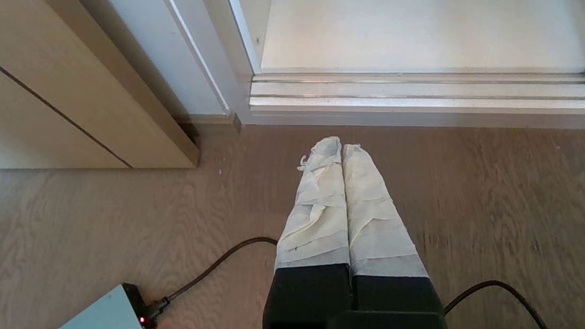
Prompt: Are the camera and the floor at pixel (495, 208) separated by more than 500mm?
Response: Yes.

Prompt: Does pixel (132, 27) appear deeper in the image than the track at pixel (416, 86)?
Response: No.

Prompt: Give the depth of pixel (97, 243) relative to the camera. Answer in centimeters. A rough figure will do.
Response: 77cm.

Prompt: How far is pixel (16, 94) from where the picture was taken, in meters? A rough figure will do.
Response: 0.56m.

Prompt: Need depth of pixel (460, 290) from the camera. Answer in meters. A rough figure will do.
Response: 0.65m.

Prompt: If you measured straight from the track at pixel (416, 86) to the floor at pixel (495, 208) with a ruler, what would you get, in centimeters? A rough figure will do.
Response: 32cm.

